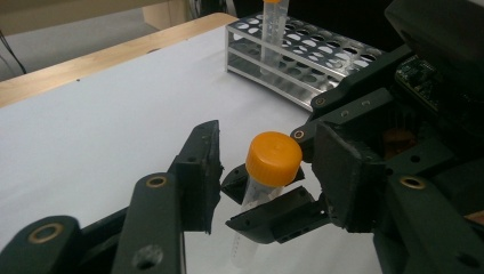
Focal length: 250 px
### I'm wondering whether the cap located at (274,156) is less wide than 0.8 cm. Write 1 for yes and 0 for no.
0

